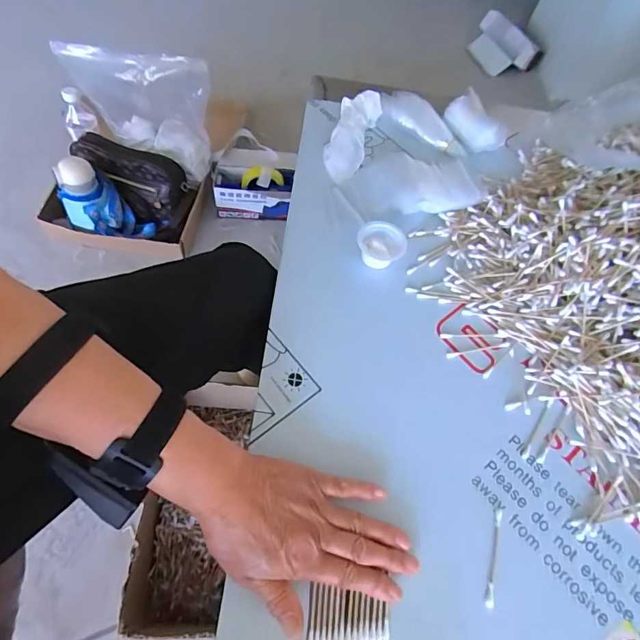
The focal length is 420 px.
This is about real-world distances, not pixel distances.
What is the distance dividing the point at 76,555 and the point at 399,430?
63.8 cm

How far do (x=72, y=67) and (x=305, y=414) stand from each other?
0.835 metres

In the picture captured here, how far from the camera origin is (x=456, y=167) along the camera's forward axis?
1.726 ft

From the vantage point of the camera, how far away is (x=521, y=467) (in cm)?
38.4

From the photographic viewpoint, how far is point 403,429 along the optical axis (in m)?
0.406

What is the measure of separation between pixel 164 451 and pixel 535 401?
0.343m

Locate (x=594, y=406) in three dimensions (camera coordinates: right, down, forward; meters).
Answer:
(0.262, 0.083, 0.400)

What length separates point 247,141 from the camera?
43.89 inches

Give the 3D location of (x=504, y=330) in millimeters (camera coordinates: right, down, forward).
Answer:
(196, 11, 445)

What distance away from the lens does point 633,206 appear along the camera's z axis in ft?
1.398

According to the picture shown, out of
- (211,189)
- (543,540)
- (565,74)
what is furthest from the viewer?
(565,74)

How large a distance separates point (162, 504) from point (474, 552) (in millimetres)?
514

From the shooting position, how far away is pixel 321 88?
0.618 metres

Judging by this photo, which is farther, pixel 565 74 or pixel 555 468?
pixel 565 74

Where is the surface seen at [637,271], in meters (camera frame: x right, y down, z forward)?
(0.313, -0.047, 0.412)

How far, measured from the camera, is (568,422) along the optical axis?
404 millimetres

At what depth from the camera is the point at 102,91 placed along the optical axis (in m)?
0.852

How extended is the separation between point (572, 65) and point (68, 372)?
1.760 m

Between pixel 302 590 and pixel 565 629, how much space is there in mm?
209

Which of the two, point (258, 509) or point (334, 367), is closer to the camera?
point (258, 509)

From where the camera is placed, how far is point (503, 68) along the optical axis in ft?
4.784

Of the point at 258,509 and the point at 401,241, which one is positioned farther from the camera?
the point at 401,241

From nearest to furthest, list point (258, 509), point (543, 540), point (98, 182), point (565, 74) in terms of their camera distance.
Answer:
point (258, 509) → point (543, 540) → point (98, 182) → point (565, 74)
